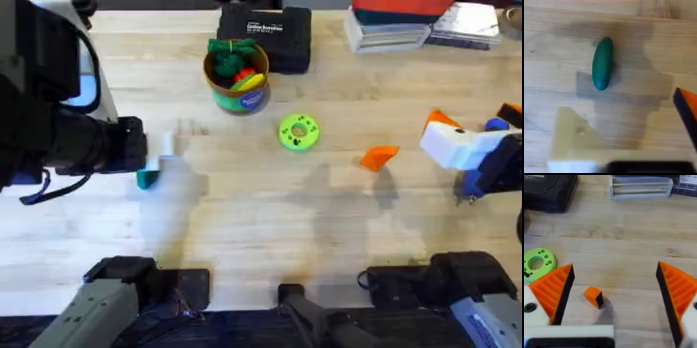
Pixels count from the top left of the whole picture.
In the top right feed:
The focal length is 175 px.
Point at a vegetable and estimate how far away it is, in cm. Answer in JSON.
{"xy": [602, 63], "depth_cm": 28.6}
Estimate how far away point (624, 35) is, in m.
0.304
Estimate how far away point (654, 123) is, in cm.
34.3
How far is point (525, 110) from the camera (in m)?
0.338
